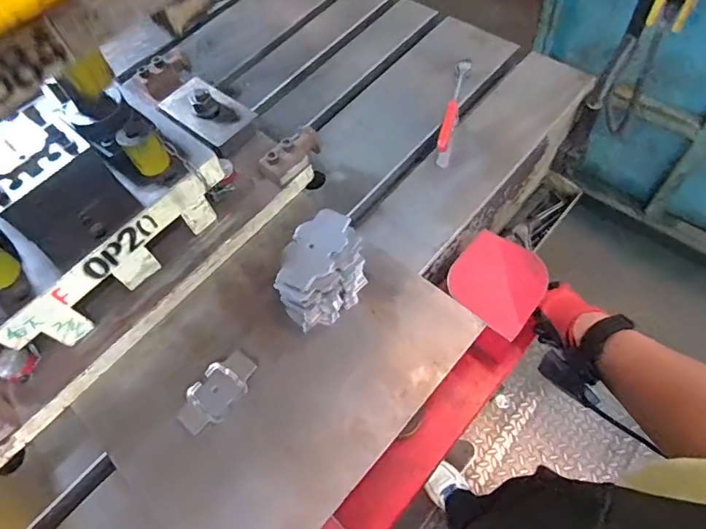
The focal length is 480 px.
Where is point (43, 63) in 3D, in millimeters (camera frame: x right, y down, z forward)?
(-270, -175, 421)

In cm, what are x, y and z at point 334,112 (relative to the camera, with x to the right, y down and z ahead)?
(-3.2, -25.8, 81.8)

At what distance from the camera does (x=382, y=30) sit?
893 millimetres

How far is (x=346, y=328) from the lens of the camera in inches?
24.49

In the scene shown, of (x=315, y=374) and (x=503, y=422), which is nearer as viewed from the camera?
(x=315, y=374)

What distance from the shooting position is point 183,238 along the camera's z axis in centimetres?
67.0

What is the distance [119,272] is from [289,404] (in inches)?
10.80

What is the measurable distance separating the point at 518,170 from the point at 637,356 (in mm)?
373

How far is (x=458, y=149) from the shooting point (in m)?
0.74

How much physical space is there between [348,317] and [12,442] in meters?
0.43

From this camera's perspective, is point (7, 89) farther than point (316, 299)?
No

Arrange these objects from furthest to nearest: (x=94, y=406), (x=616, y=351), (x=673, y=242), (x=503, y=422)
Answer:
(x=673, y=242) > (x=503, y=422) > (x=94, y=406) > (x=616, y=351)

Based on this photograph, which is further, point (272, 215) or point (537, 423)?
point (537, 423)

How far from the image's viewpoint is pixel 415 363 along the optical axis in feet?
1.97

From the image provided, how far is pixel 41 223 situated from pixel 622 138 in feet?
6.66

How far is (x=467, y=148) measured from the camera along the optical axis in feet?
2.44

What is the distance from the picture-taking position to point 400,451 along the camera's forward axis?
0.61m

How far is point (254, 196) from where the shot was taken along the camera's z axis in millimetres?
742

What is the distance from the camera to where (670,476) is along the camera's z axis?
0.834 ft

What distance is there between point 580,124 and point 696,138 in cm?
127.7

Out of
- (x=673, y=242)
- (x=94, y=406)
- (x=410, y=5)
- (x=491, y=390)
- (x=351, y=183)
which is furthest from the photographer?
(x=673, y=242)

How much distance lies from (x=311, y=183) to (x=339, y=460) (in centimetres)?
40.0

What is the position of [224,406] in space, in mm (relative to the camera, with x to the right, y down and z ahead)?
(-156, 173, 586)
